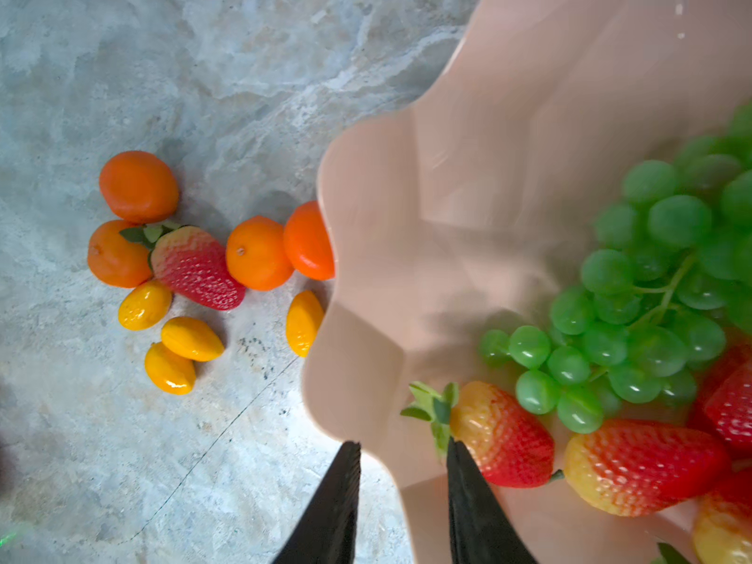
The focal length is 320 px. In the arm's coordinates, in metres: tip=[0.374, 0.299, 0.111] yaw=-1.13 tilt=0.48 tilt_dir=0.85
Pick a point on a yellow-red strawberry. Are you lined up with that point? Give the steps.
Yellow-red strawberry: pixel (477, 414)
Where the gripper would land: (422, 383)
Error right in the image ≈ 0.025 m
Error up in the image ≈ -0.007 m
Image right, in the arm's axes = (cos(yaw), sin(yaw)) = (cos(-1.13), sin(-1.13)) = (0.427, -0.904)
Image up, in the arm's axes = (-sin(yaw), cos(yaw)) = (0.904, 0.427)
Move = error right × image right + error up × image up = 0.025 × (0.427, -0.904) + (-0.007) × (0.904, 0.427) = (0.004, -0.026) m
Goal = tip + move = (0.374, 0.299) + (0.004, -0.026) = (0.378, 0.273) m
Length of the move = √(0.004² + (-0.026)²) = 0.026 m
Lined up (within 0.02 m)? 0.026 ≥ 0.02, so no
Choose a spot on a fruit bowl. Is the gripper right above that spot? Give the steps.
Fruit bowl: pixel (467, 186)
Where the gripper would land: (422, 383)
Error right in the image ≈ 0.021 m
Error up in the image ≈ 0.092 m
Image right, in the arm's axes = (cos(yaw), sin(yaw)) = (cos(-1.13), sin(-1.13)) = (0.427, -0.904)
Image up, in the arm's axes = (-sin(yaw), cos(yaw)) = (0.904, 0.427)
Move = error right × image right + error up × image up = 0.021 × (0.427, -0.904) + 0.092 × (0.904, 0.427) = (0.092, 0.020) m
Goal = tip + move = (0.374, 0.299) + (0.092, 0.020) = (0.466, 0.319) m
Length of the move = √(0.092² + 0.020²) = 0.094 m
Lined up (within 0.02 m)? 0.094 ≥ 0.02, so no
